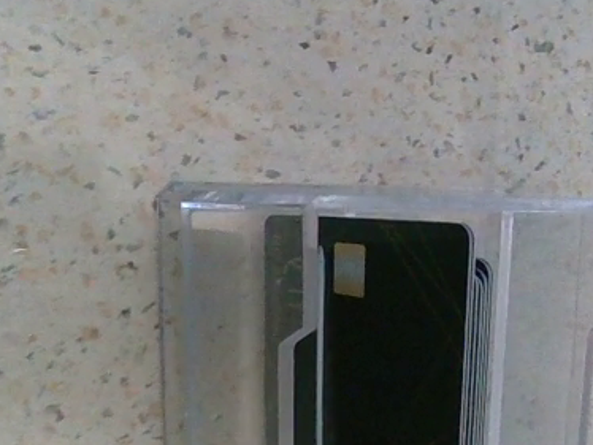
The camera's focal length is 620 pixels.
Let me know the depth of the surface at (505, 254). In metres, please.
0.180 metres
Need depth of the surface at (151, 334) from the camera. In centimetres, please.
14.5 centimetres
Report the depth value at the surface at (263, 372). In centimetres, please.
15.5 centimetres
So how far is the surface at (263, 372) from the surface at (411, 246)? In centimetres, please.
6.7 centimetres
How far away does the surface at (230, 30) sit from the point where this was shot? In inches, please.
5.9 inches
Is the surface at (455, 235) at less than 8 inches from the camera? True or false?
true
